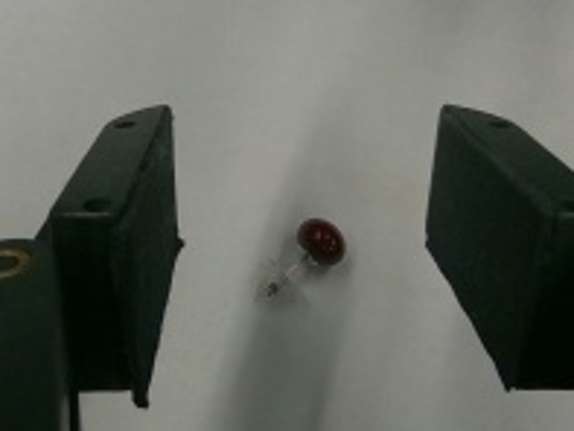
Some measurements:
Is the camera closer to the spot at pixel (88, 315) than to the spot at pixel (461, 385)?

yes

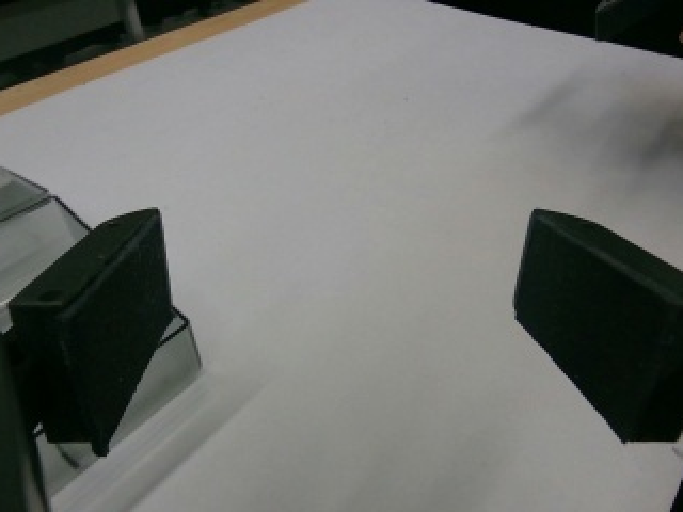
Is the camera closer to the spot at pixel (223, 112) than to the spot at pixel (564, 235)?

no

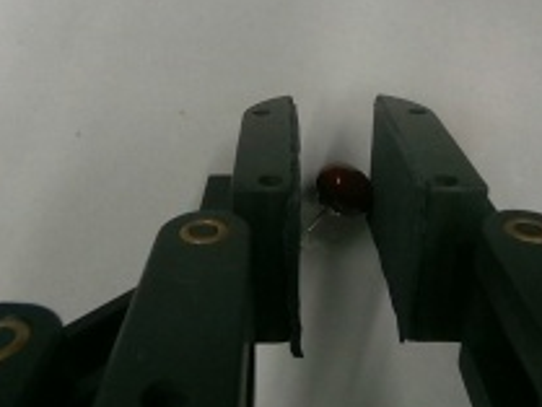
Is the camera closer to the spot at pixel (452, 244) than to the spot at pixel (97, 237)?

yes

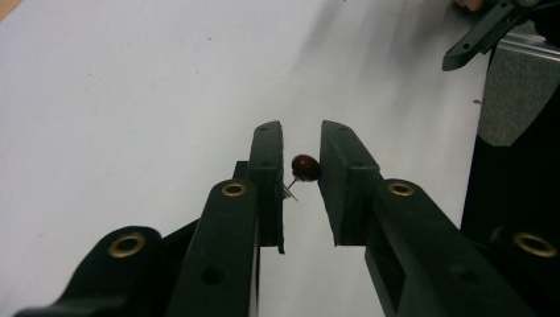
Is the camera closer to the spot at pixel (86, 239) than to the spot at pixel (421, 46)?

yes

